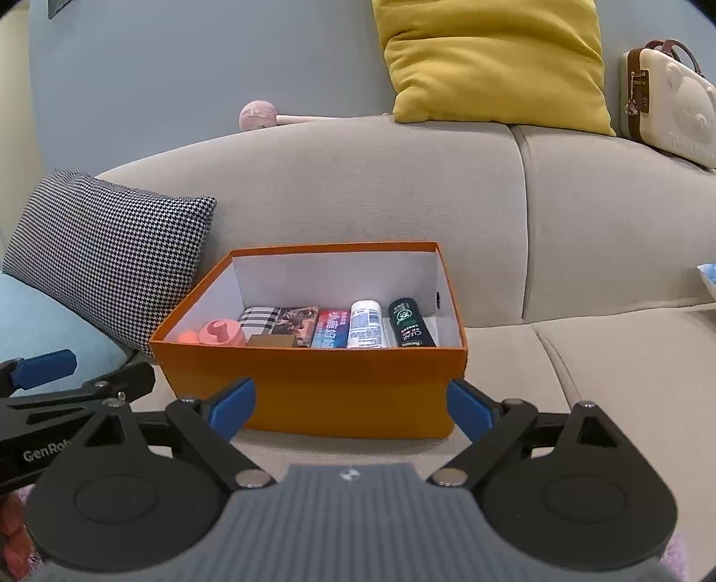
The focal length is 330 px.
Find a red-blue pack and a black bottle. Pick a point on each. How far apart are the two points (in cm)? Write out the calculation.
Red-blue pack: at (331, 329), depth ≈ 43.9 cm
Black bottle: at (410, 323), depth ≈ 40.8 cm
Gap in the image plane ≈ 9.9 cm
Depth gap = 43.9 - 40.8 = 3.1 cm
Straight-line distance = sqrt(gap in the image plane^2 + depth gap^2) = sqrt(9.9^2 + 3.1^2) = 10.4 cm
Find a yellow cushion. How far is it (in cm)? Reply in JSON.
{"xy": [492, 58], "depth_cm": 34.1}
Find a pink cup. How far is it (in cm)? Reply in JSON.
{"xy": [222, 334], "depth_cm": 36.5}
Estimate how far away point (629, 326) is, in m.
0.400
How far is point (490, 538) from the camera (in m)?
0.041
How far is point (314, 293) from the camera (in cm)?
47.6
